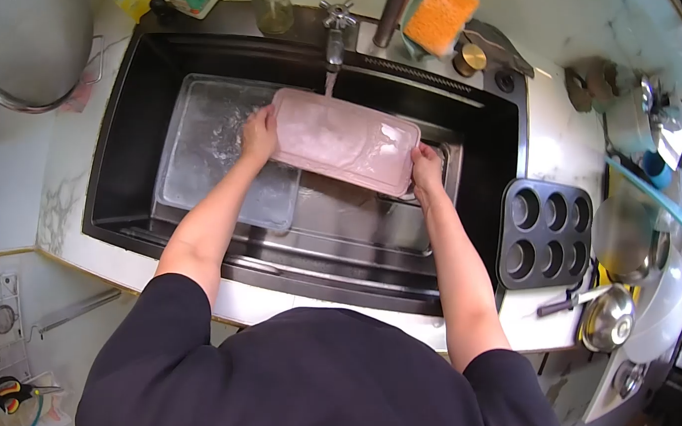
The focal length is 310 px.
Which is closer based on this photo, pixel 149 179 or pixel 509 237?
pixel 509 237

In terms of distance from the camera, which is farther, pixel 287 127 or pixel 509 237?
pixel 287 127

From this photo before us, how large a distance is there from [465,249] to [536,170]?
0.227 meters

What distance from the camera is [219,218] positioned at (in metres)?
0.376

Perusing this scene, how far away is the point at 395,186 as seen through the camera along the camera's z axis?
56.4 cm

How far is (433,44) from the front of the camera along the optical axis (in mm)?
373

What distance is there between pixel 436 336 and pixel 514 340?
22.1 cm

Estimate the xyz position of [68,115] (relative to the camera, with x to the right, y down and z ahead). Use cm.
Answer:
(-51.1, -18.5, 38.2)

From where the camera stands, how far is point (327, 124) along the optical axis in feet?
1.868

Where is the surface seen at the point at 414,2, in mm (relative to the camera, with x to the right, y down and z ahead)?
(120, -302, 359)

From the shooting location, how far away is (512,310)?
18.96 inches

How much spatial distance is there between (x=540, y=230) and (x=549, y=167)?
137mm

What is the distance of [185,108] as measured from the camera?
59.8cm

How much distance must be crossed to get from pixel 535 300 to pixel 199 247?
58.6cm

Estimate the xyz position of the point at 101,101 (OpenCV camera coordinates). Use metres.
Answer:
(-0.422, -0.201, 0.391)

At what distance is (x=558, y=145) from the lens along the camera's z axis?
492 mm

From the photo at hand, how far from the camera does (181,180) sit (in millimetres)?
595

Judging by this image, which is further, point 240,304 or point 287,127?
point 287,127

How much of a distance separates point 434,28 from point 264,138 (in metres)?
0.336

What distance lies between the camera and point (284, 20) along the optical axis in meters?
0.422

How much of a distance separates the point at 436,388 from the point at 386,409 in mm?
57
